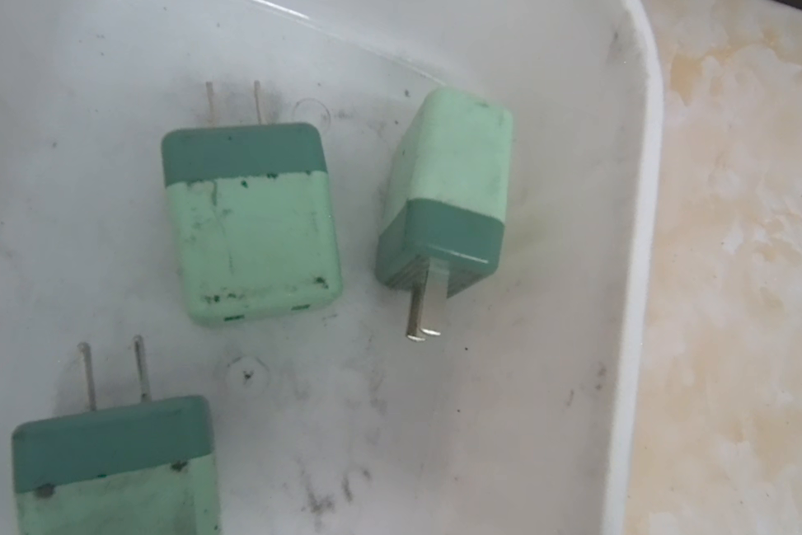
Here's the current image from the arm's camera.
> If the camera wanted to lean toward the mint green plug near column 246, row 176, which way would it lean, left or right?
left
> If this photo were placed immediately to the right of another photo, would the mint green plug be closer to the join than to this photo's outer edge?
yes
